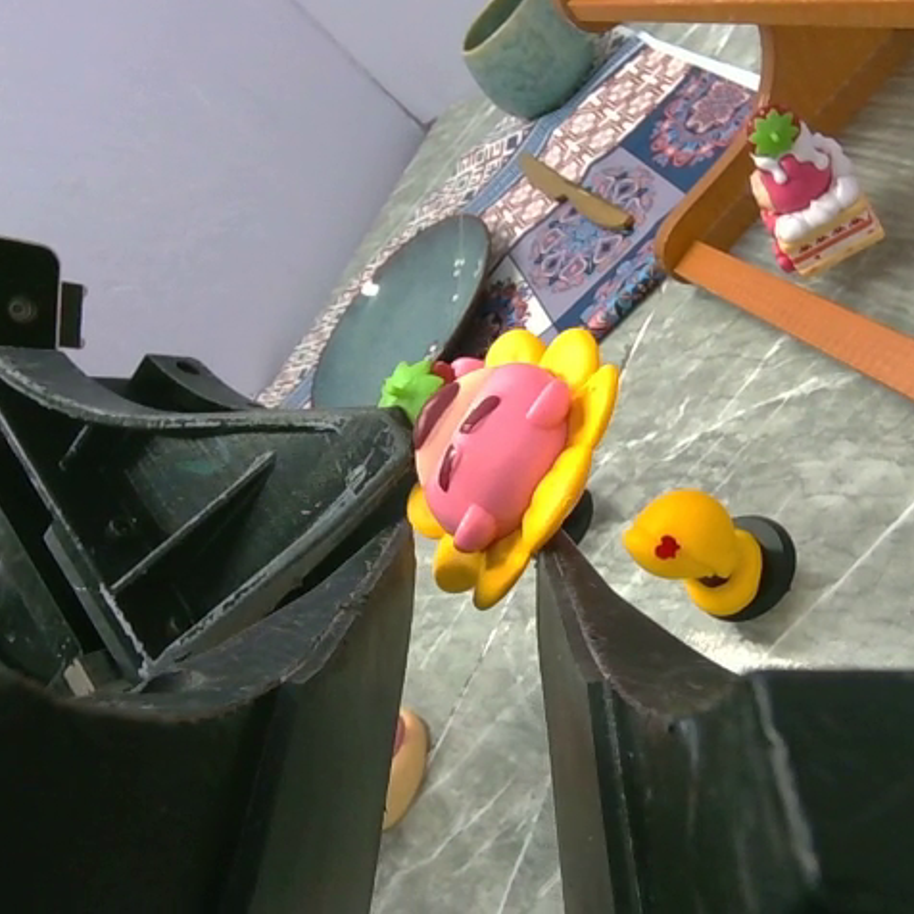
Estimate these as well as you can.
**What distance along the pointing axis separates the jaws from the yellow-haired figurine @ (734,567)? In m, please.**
0.068 meters

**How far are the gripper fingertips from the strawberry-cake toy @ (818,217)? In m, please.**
0.243 meters

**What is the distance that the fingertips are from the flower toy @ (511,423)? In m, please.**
0.028 meters

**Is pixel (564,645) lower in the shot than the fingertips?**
yes

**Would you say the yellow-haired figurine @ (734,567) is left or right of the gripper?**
right

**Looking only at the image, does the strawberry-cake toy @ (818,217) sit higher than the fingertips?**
yes

